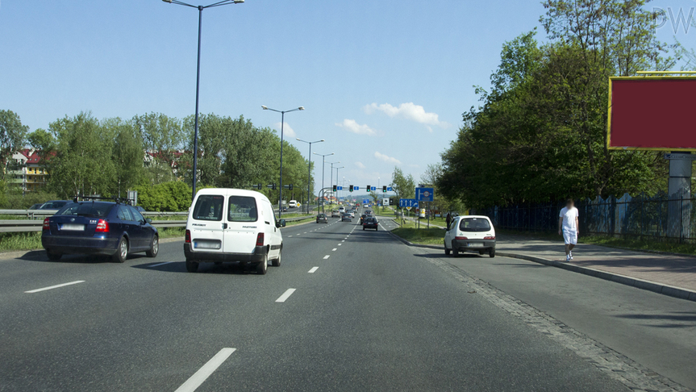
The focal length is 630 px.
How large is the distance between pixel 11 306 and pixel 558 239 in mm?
29129

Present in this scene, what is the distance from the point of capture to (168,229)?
108 ft

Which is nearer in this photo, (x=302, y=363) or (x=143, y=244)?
(x=302, y=363)

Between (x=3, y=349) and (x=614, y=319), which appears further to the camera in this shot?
(x=614, y=319)

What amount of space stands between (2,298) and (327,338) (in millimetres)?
5119

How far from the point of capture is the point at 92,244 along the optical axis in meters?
14.7

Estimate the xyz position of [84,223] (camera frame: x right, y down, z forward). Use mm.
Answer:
(-6181, 634, 14629)

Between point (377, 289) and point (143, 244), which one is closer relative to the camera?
point (377, 289)

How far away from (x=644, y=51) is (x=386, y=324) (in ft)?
98.4

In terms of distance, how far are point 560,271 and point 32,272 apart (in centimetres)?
1246

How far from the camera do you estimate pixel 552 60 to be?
34342 mm

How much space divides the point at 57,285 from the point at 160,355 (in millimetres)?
5755

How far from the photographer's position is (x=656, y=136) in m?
25.4

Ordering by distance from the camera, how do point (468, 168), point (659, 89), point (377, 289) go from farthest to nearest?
point (468, 168) > point (659, 89) > point (377, 289)

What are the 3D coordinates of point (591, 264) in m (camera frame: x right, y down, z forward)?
(6.52, 1.83, 17.05)

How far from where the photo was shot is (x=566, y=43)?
34.3 metres

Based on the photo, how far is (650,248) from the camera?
22359mm

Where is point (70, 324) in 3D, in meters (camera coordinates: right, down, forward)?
(-3.13, 1.45, 7.05)

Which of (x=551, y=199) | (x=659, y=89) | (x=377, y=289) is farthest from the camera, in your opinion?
(x=551, y=199)

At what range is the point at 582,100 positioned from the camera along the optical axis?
33.1 metres

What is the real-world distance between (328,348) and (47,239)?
427 inches

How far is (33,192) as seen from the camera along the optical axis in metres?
70.2

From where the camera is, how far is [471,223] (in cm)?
2213
